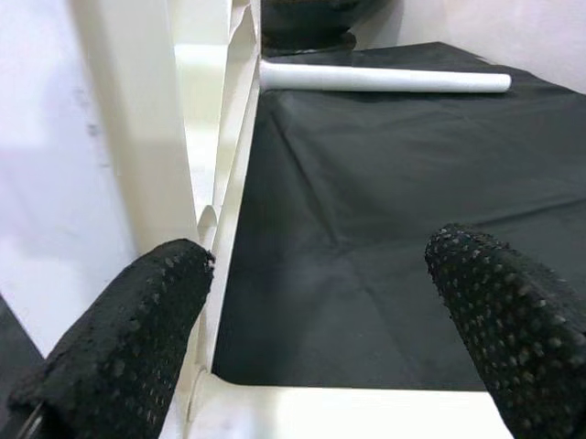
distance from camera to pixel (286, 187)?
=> I'd say 0.376 metres.
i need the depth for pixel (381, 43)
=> Pixel (381, 43) sits about 1.073 metres away.
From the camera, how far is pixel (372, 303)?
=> That's 0.257 metres.
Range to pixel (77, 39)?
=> 0.071 metres.
